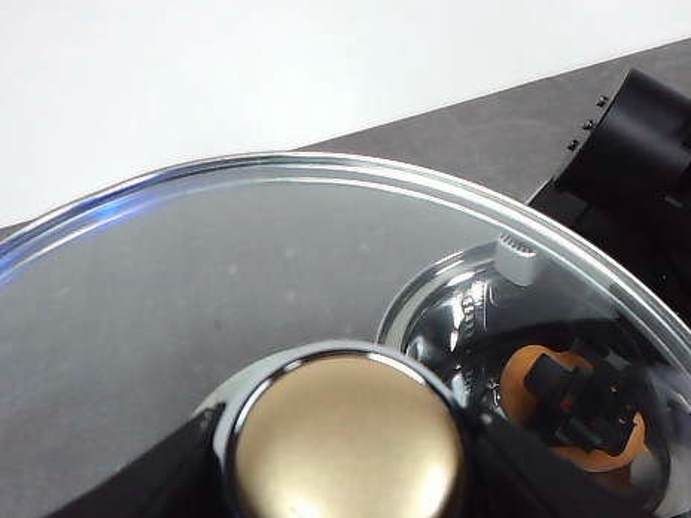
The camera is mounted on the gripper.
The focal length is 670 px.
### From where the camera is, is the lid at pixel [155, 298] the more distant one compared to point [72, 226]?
Yes.

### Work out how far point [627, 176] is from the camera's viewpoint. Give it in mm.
Around 310 millimetres.

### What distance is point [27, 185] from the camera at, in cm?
Around 80.3 centimetres.

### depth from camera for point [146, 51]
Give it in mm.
Around 753 millimetres.

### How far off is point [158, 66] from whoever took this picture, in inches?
Around 30.1 inches.

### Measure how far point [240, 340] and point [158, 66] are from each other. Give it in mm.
Around 342 millimetres.

